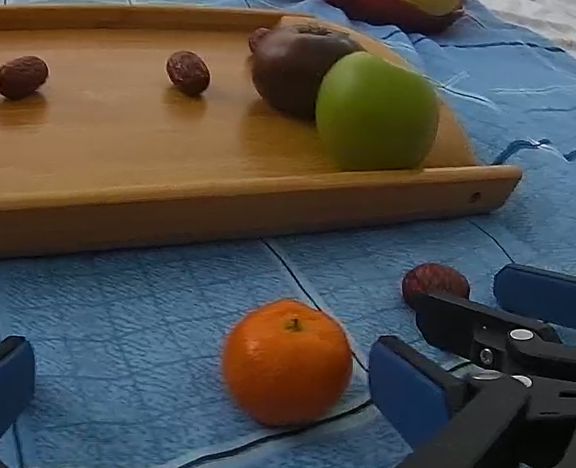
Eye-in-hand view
Operator: Which of point (153, 266) and point (411, 144) is at the front, depth-wise?
Robot: I'd say point (153, 266).
Operator: Which of point (334, 345) and point (487, 233) is at the front, depth-wise?
Robot: I'd say point (334, 345).
Operator: Which of point (379, 217) and point (310, 116) is at the front, depth-wise?
Robot: I'd say point (379, 217).
Operator: Would you say point (131, 129) lies more than 200 mm from where the camera is?
Robot: yep
